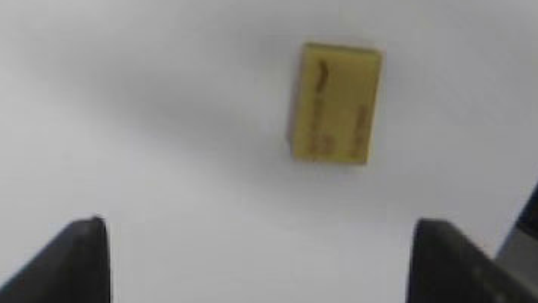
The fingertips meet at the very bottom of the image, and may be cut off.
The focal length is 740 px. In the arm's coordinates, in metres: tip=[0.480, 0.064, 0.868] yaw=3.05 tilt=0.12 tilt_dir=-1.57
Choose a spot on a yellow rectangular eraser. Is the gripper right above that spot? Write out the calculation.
Yellow rectangular eraser: pixel (337, 74)
Where the gripper would land: (257, 117)
Error right in the image: about 0.021 m
Error up in the image: about 0.015 m
Image right, in the arm's axes = (cos(yaw), sin(yaw)) = (cos(3.05), sin(3.05)) = (-0.996, 0.091)
Image up, in the arm's axes = (-sin(yaw), cos(yaw)) = (-0.091, -0.996)
Move = error right * image right + error up * image up = 0.021 * (-0.996, 0.091) + 0.015 * (-0.091, -0.996) = (-0.022, -0.013) m
Target = tip + move = (0.480, 0.064) + (-0.022, -0.013) = (0.458, 0.051) m
Length of the move = sqrt((-0.022)^2 + (-0.013)^2) = 0.026 m
Lined up (within 0.02 m)? 0.026 >= 0.02, so no
